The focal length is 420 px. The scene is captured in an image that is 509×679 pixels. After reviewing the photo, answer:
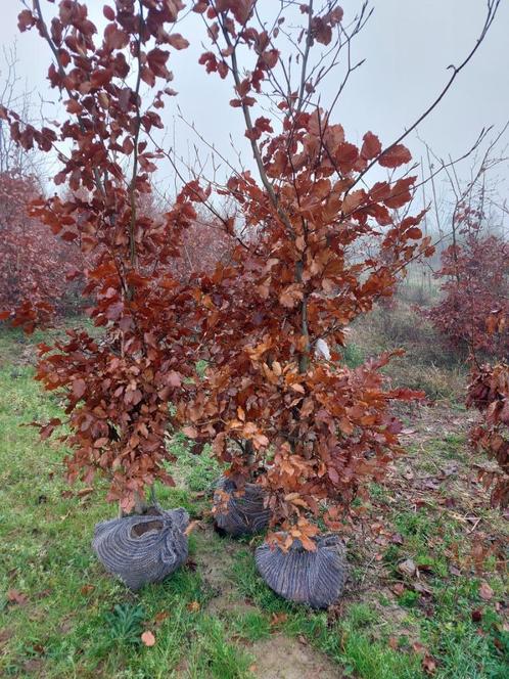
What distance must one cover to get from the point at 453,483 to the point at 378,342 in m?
4.86

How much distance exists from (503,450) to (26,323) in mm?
2314

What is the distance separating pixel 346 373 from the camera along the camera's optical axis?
2086 millimetres

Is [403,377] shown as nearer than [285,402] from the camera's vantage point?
No

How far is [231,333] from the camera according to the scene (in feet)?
7.55

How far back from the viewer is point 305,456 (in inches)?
80.6

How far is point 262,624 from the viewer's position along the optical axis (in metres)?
2.08

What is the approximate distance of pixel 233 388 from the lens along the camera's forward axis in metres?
2.01

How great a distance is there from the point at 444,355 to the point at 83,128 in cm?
722

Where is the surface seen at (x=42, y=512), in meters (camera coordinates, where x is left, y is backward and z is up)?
(1.49, -2.96, -1.22)

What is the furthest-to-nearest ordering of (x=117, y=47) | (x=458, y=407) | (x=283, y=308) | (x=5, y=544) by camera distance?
(x=458, y=407)
(x=5, y=544)
(x=283, y=308)
(x=117, y=47)

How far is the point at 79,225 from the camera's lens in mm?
1843

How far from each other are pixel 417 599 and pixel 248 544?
1.02 metres

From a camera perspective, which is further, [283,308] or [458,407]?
[458,407]

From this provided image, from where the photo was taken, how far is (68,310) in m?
9.06

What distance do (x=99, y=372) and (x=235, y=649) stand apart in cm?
145

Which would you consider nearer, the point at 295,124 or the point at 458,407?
the point at 295,124

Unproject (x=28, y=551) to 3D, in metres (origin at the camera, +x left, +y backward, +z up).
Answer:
(1.37, -2.53, -1.28)

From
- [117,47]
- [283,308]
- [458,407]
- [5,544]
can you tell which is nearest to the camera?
[117,47]

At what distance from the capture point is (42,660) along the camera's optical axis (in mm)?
1911

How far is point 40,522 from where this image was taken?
2838 mm

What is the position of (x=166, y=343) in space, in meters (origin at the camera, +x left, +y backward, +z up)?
(0.46, -2.18, -0.02)

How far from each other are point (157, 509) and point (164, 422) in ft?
2.32
